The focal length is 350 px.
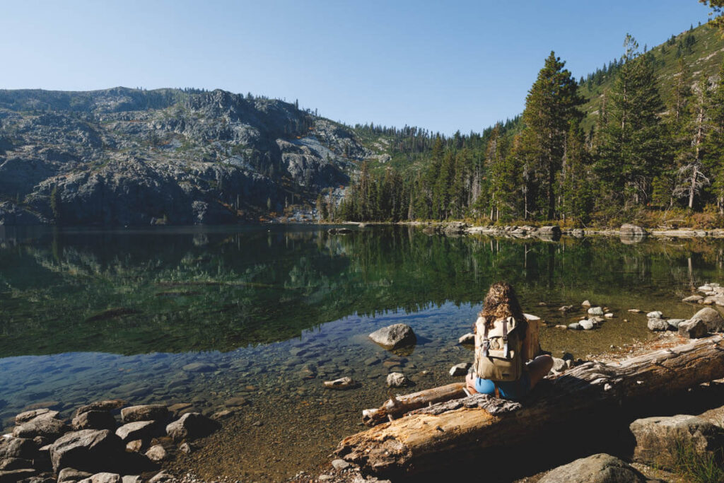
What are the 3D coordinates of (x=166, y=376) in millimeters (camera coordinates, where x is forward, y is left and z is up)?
(10461, 5823, -4022)

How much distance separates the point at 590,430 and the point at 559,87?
65.5 metres

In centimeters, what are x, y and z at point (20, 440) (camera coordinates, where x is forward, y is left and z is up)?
(655, 636, -370)

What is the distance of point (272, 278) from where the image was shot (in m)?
27.1

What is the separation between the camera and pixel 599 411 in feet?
18.8

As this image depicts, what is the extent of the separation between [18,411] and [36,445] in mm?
3002

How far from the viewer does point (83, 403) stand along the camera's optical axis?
355 inches

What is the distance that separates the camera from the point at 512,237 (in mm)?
58000

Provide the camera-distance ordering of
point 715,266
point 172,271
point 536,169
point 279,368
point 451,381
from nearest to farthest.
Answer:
1. point 451,381
2. point 279,368
3. point 715,266
4. point 172,271
5. point 536,169

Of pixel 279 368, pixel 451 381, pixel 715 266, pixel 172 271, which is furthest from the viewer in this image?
pixel 172 271

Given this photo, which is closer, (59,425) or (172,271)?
(59,425)

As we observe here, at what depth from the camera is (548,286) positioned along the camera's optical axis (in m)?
20.2

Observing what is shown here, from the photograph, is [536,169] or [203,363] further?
[536,169]

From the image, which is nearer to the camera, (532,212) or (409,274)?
(409,274)

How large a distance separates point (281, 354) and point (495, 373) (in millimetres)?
8403

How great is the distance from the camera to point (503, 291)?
5230 millimetres

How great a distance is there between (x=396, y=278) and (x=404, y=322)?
1015 centimetres

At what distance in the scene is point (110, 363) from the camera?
11742 millimetres

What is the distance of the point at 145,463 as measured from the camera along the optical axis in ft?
20.8

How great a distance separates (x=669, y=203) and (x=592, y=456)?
64.4m

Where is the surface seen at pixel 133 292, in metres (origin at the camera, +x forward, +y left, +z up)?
(22.94, 14.94, -3.32)

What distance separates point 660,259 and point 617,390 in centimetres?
2955

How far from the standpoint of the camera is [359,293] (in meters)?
21.2
